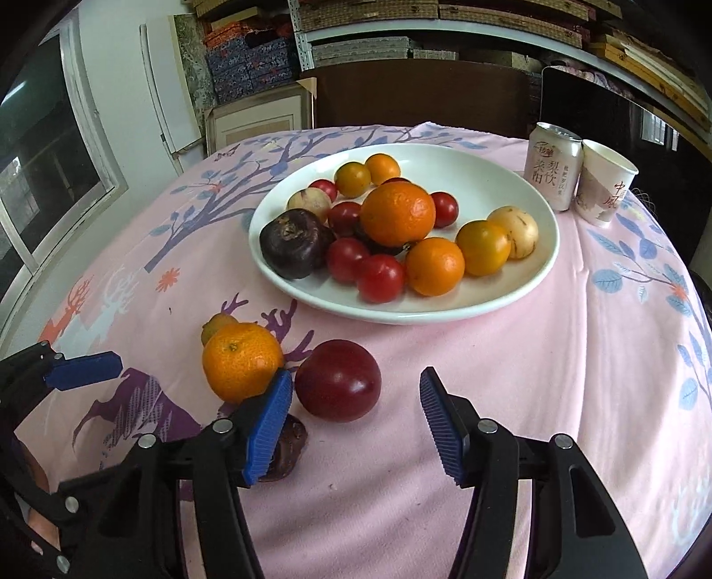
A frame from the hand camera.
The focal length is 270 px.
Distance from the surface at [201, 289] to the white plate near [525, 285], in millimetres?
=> Estimated: 245 mm.
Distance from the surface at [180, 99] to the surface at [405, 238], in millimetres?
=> Estimated: 1521 mm.
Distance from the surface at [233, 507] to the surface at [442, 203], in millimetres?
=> Estimated: 222 mm.
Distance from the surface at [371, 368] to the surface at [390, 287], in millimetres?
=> Estimated: 52 mm.
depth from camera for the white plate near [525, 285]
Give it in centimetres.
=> It's about 13.0 cm away.
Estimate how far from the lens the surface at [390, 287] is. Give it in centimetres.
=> It's 15.2 cm away.
